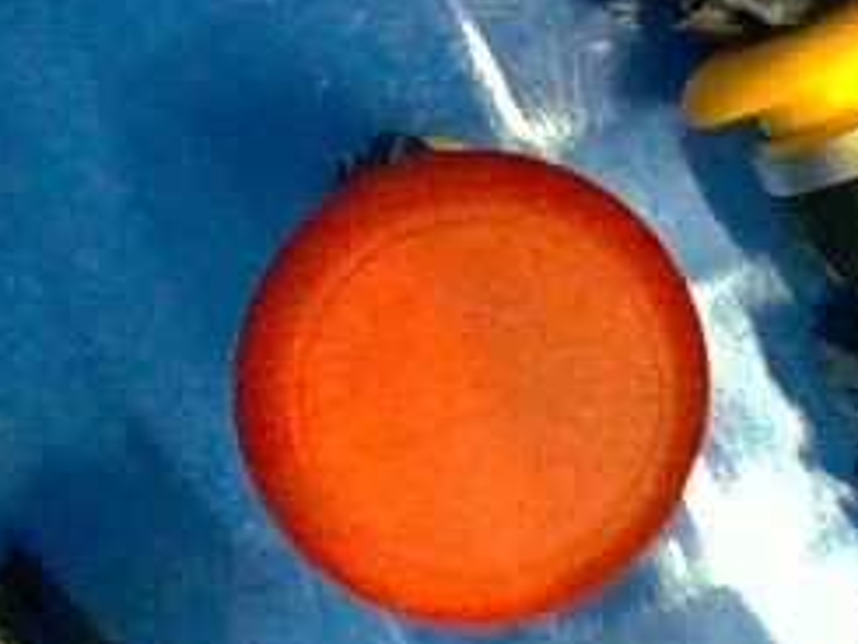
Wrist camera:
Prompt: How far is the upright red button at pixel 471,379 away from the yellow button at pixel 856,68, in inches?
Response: 2.7 in.

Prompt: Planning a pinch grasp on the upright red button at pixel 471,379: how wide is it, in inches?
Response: 1.4 in.

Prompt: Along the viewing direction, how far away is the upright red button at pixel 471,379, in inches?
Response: 4.1 in.

